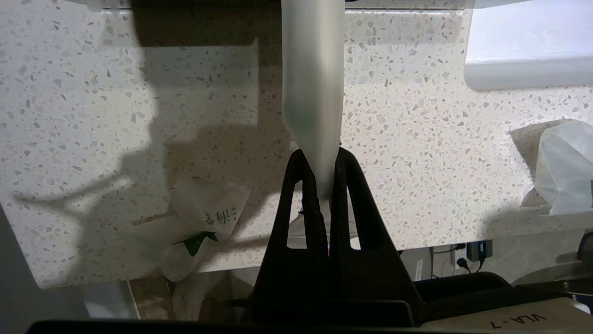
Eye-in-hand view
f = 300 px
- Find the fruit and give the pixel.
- Not in frame.
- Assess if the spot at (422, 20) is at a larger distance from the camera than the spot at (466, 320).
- No.
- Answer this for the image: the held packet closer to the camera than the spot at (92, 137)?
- Yes.
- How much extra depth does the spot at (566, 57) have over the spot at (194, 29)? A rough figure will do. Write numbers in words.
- Thirty-three millimetres.
